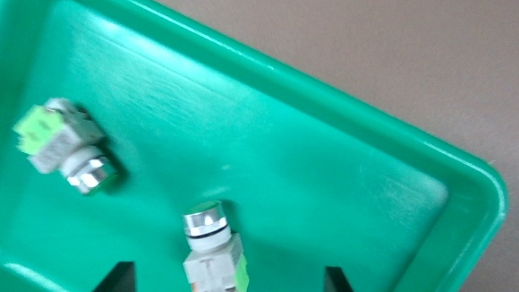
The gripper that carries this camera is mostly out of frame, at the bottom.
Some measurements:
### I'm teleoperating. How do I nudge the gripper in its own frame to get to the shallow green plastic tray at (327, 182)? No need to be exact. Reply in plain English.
Looks like 6 cm to the right, 4 cm up and 7 cm forward.

